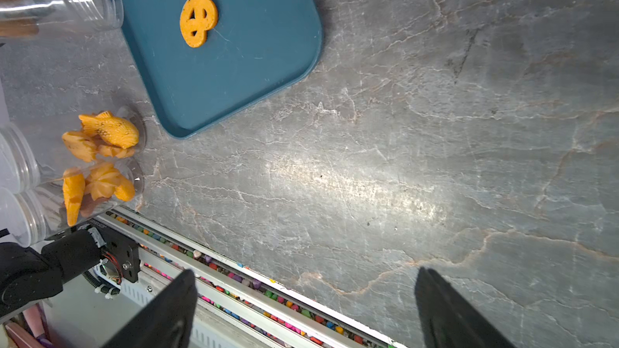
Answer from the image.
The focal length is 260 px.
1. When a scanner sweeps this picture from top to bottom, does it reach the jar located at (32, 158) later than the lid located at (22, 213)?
no
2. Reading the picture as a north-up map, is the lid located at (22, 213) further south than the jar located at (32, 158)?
yes
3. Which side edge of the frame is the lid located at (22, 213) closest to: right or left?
left
